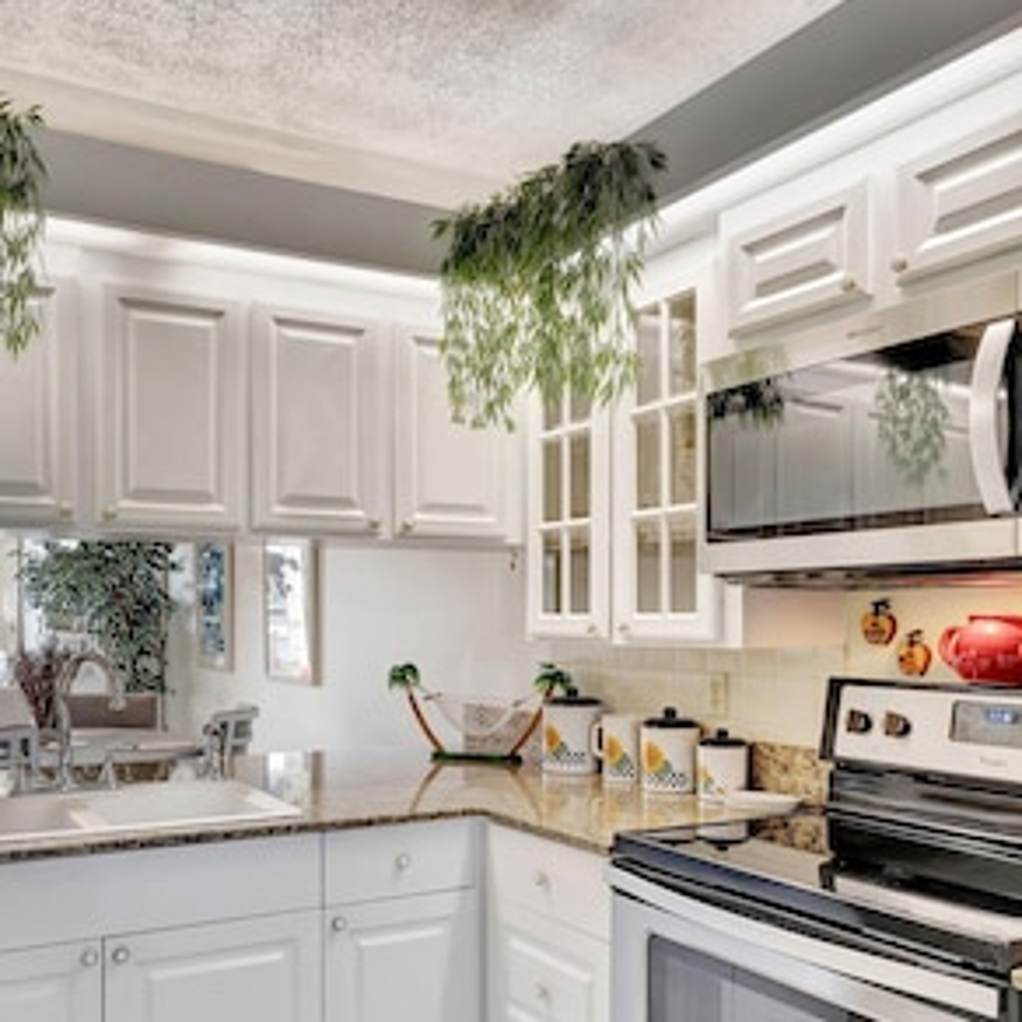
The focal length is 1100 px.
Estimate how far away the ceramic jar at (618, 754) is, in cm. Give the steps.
Endpoints: (619, 713), (616, 786)
Physical span ≈ 18.9 cm
Span in pixels = √((619 − 616)² + (786 − 713)²) = 73 px
Distance = focal length × physical span ÷ span in pixels = 1100 × 18.9 ÷ 73 = 284.8 cm
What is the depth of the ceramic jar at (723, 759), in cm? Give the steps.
Endpoints: (720, 728), (720, 799)
Physical span ≈ 16.7 cm
Span in pixels = 799 − 728 = 71 px
Distance = focal length × physical span ÷ span in pixels = 1100 × 16.7 ÷ 71 = 258.7 cm
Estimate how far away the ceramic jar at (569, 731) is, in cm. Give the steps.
Endpoints: (569, 696), (569, 775)
Physical span ≈ 21.5 cm
Span in pixels = 775 − 696 = 79 px
Distance = focal length × physical span ÷ span in pixels = 1100 × 21.5 ÷ 79 = 299.4 cm
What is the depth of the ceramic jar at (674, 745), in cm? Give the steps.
Endpoints: (670, 707), (670, 794)
Physical span ≈ 21.4 cm
Span in pixels = 794 − 707 = 87 px
Distance = focal length × physical span ÷ span in pixels = 1100 × 21.4 ÷ 87 = 270.6 cm
